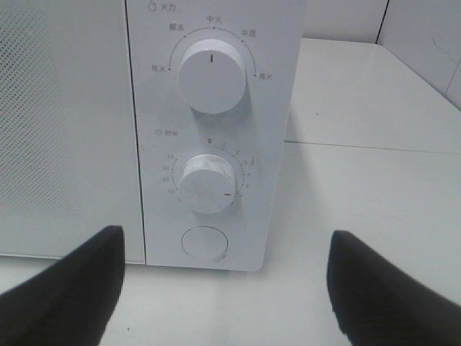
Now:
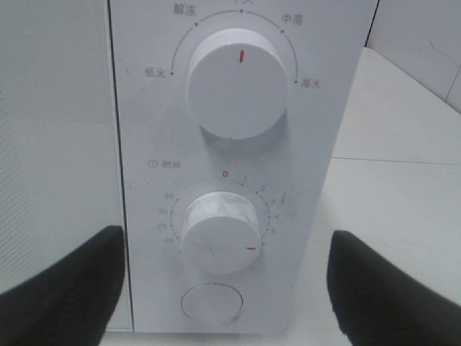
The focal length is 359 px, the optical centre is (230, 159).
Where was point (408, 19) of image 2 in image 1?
[414, 17]
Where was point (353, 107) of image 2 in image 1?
[354, 100]
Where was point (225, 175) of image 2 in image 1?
[209, 142]
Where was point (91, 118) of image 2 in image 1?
[116, 100]
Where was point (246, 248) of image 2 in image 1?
[224, 194]
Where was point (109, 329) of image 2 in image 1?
[128, 261]
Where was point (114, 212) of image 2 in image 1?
[132, 168]
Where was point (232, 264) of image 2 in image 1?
[214, 206]
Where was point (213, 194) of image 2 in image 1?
[201, 156]
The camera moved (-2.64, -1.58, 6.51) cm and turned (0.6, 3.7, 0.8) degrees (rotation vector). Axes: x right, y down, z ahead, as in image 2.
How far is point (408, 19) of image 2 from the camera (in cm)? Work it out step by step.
Same point in image 1: (414, 17)
Lens distortion: small
With the camera's turn undone = (414, 17) rotated by (-0.6, -3.7, -0.8) degrees = (383, 23)
Shift in x = 383 − 408 = -25 px
Pixels from centre = 383 − 230 = 153 px
Depth = (focal length × move right − pixels from centre × move ahead) ÷ shift = (359 × (-2.64) − 153 × 6.51) ÷ (-25) = (-947.76 − 996.03) ÷ (-25) = -1943.79 ÷ (-25) = 77.8 cm
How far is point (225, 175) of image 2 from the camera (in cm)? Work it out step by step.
Same point in image 1: (209, 142)
Lens distortion: small
With the camera's turn undone = (209, 142) rotated by (-0.6, -3.7, -0.8) degrees = (185, 146)
Shift in x = 185 − 225 = -40 px
Pixels from centre = 185 − 230 = -45 px
Depth = (focal length × move right − pixels from centre × move ahead) ÷ shift = (359 × (-2.64) − (-45) × 6.51) ÷ (-40) = (-947.76 − (-292.95)) ÷ (-40) = -654.81 ÷ (-40) = 16.4 cm
